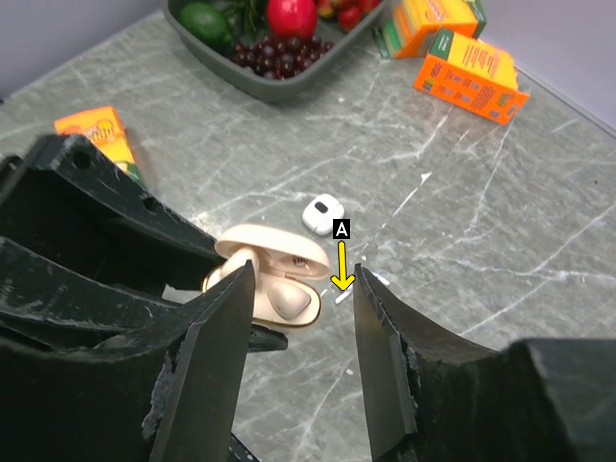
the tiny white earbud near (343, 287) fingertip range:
33.0 cm
